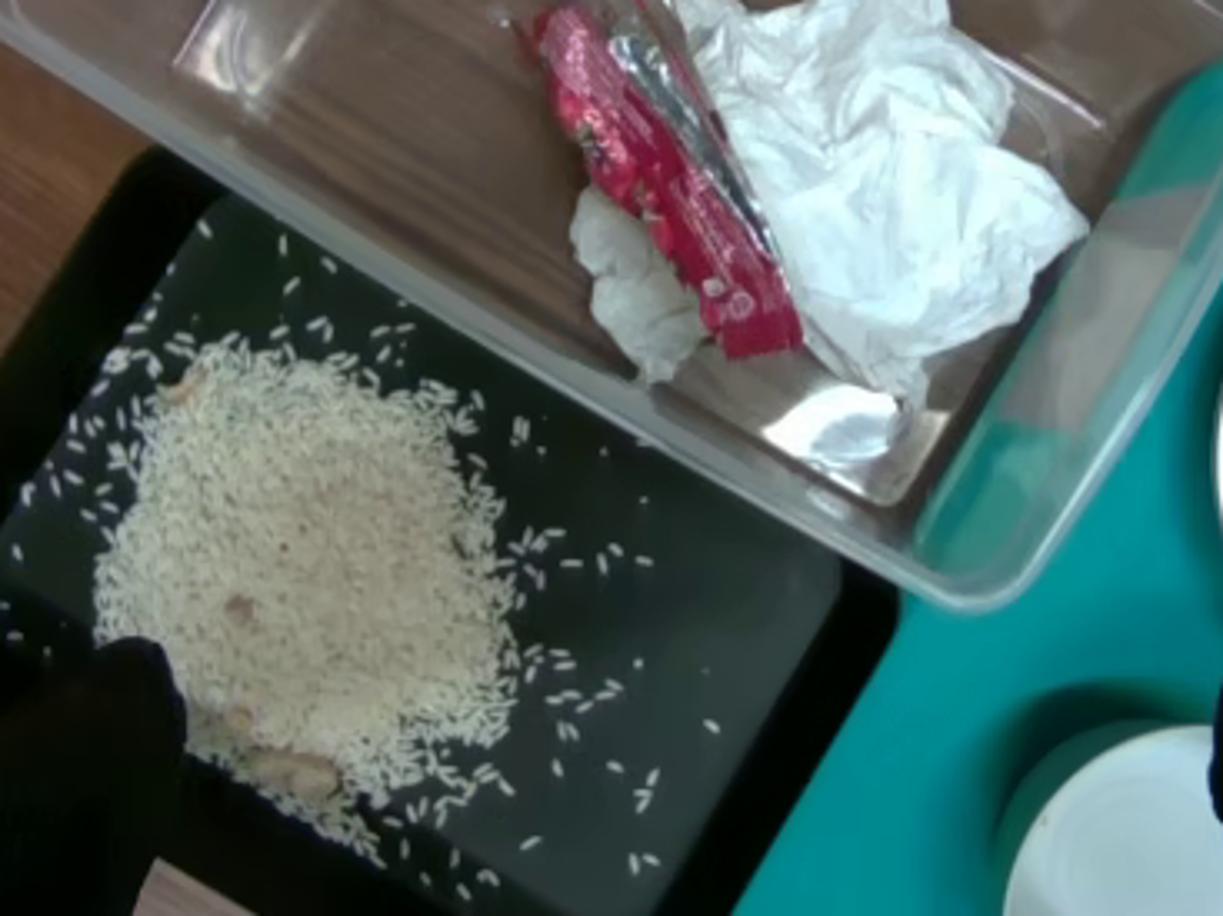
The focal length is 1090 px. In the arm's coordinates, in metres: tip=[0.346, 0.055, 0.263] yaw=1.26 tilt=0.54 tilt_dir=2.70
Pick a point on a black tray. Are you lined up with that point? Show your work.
Black tray: at (701, 617)
Where the gripper would land: (639, 483)
Offset right in the picture ≈ 0.021 m
Offset up in the picture ≈ -0.045 m
Picture right, in the arm's axes = (cos(yaw), sin(yaw)) = (cos(1.26), sin(1.26)) = (0.306, 0.952)
Picture up, in the arm's axes = (-sin(yaw), cos(yaw)) = (-0.952, 0.306)
Move = offset right · picture right + offset up · picture up = 0.021 · (0.306, 0.952) + (-0.045) · (-0.952, 0.306) = (0.049, 0.006) m
Target = tip + move = (0.346, 0.055) + (0.049, 0.006) = (0.395, 0.061) m
Distance to move = √(0.049² + 0.006²) = 0.049 m
Lined up (within 0.02 m)? 0.049 ≥ 0.02, so no
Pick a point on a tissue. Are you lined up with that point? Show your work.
Tissue: at (884, 151)
Where the gripper would land: (639, 483)
Offset right in the picture ≈ 0.074 m
Offset up in the picture ≈ 0.106 m
Picture right, in the arm's axes = (cos(yaw), sin(yaw)) = (cos(1.26), sin(1.26)) = (0.306, 0.952)
Picture up, in the arm's axes = (-sin(yaw), cos(yaw)) = (-0.952, 0.306)
Move = offset right · picture right + offset up · picture up = 0.074 · (0.306, 0.952) + 0.106 · (-0.952, 0.306) = (-0.078, 0.103) m
Target = tip + move = (0.346, 0.055) + (-0.078, 0.103) = (0.268, 0.158) m
Distance to move = √((-0.078)² + 0.103²) = 0.129 m
Lined up (within 0.02 m)? 0.129 ≥ 0.02, so no
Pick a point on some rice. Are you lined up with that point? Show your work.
Rice: at (318, 551)
Where the gripper would land: (639, 483)
Offset right in the picture ≈ -0.105 m
Offset up in the picture ≈ -0.022 m
Picture right, in the arm's axes = (cos(yaw), sin(yaw)) = (cos(1.26), sin(1.26)) = (0.306, 0.952)
Picture up, in the arm's axes = (-sin(yaw), cos(yaw)) = (-0.952, 0.306)
Move = offset right · picture right + offset up · picture up = -0.105 · (0.306, 0.952) + (-0.022) · (-0.952, 0.306) = (-0.011, -0.107) m
Target = tip + move = (0.346, 0.055) + (-0.011, -0.107) = (0.335, -0.052) m
Distance to move = √((-0.011)² + (-0.107)²) = 0.108 m
Lined up (within 0.02 m)? 0.108 ≥ 0.02, so no
